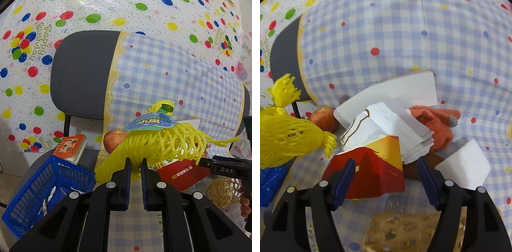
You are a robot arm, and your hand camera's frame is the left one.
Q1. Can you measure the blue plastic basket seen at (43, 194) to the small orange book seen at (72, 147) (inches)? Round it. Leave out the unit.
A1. 6

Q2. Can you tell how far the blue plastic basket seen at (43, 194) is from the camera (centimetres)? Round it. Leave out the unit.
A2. 16

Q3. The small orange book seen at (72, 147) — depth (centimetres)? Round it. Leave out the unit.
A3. 28

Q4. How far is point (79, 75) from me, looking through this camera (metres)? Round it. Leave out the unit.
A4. 0.29

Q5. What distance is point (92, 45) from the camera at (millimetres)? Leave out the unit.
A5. 272

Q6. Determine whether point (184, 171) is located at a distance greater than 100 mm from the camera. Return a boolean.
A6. true

